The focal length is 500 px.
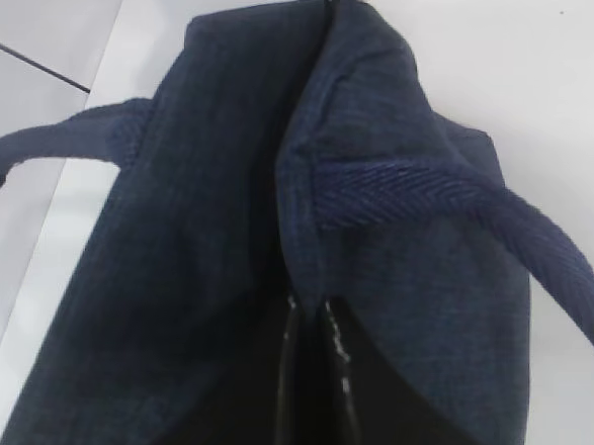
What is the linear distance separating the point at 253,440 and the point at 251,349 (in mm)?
32

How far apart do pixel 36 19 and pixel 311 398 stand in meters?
0.366

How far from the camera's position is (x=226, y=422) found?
7.6cm

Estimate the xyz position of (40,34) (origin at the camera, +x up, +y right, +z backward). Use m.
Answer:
(0.137, -0.187, -0.363)

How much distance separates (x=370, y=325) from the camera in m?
0.136

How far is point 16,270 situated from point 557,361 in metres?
0.369

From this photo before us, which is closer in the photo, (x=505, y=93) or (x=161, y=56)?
(x=505, y=93)

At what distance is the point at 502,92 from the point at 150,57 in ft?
0.851

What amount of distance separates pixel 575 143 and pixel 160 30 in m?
0.300

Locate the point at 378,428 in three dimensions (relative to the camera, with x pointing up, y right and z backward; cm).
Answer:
(-3.0, 1.2, -7.4)

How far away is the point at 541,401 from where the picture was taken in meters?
0.227

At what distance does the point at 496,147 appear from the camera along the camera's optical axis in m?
0.254

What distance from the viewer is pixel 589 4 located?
0.819 feet

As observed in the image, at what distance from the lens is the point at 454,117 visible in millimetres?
264

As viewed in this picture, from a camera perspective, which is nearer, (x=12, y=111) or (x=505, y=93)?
(x=505, y=93)

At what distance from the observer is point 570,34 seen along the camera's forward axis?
250mm

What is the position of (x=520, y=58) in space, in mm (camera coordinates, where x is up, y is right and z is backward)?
(86, 116, -257)

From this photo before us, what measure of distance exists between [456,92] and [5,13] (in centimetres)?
30.1

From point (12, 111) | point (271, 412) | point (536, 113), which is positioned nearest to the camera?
point (271, 412)

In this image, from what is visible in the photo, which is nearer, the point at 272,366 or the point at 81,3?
the point at 272,366

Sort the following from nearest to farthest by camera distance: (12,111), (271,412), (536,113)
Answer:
(271,412), (536,113), (12,111)

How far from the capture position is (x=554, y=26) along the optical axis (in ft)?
0.833

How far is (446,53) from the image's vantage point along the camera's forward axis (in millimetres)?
272
